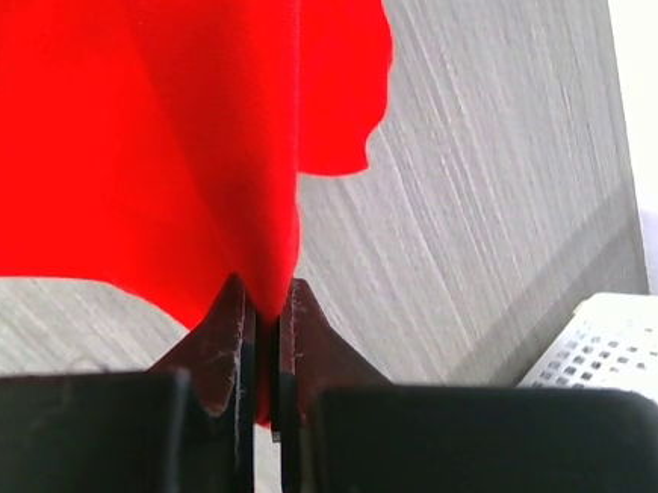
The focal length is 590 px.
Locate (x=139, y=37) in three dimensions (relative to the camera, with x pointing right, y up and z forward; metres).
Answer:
(-0.065, 0.073, 0.197)

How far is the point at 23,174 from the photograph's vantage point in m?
0.203

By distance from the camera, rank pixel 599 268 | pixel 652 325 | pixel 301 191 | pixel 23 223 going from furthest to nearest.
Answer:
pixel 599 268 > pixel 652 325 > pixel 301 191 > pixel 23 223

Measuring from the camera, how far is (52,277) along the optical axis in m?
0.224

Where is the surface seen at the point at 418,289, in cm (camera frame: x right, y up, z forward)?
(5.3, -2.5, 36.2)

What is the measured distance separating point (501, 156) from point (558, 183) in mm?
69

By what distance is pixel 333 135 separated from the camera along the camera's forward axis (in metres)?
0.283

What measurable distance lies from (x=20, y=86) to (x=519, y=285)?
0.342 meters

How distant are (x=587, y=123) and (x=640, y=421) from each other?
16.58 inches

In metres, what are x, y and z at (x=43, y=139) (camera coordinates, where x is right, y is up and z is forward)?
(-0.102, 0.038, 0.201)

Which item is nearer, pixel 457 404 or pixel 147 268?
pixel 457 404

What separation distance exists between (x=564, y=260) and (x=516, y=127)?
5.08 inches

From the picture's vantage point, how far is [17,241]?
21.1 cm

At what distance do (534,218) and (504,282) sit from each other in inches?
1.87

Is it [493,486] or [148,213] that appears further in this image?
[148,213]

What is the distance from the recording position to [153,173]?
21.5 cm

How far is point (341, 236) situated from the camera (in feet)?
1.025

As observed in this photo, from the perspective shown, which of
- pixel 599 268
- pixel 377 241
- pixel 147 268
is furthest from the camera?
pixel 599 268

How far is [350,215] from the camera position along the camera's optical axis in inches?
12.26

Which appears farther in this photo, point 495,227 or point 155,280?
point 495,227

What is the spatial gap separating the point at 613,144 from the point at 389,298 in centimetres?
22.0

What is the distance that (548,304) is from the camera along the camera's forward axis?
0.454 metres

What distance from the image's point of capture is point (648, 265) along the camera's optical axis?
52.6 centimetres
